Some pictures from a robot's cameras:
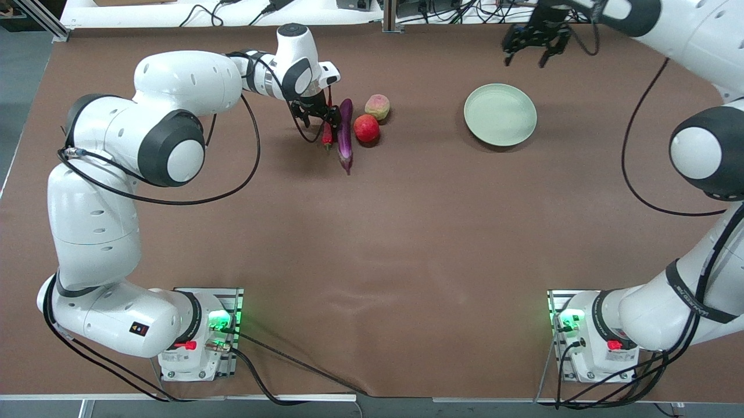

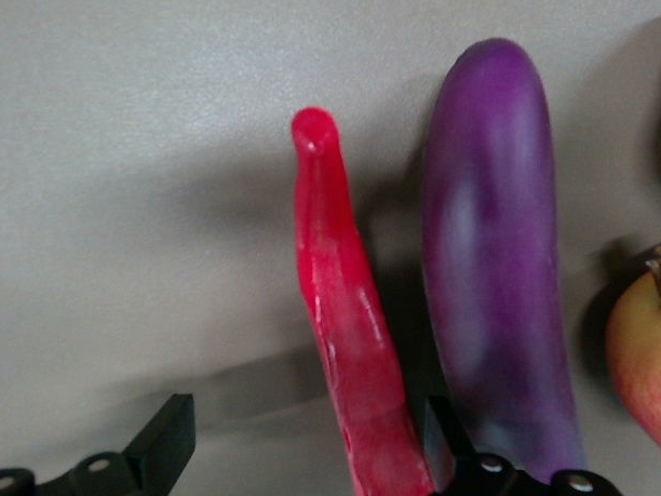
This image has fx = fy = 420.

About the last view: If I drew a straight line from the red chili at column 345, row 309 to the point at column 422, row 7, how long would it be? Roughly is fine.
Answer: 10 centimetres.
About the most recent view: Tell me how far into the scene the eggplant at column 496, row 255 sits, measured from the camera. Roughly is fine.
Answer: 12 centimetres.
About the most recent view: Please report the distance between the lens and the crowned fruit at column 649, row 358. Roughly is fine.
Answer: 13 centimetres.
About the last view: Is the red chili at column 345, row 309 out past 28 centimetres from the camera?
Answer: No.
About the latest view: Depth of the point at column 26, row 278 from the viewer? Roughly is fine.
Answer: 14 centimetres.
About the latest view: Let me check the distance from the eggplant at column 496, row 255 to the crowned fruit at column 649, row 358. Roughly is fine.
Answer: 7 centimetres.
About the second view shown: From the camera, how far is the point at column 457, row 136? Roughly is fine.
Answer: 11 centimetres.
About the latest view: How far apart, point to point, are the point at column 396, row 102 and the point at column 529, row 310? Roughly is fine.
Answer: 8 centimetres.
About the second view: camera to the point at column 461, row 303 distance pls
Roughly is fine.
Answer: 12 centimetres.
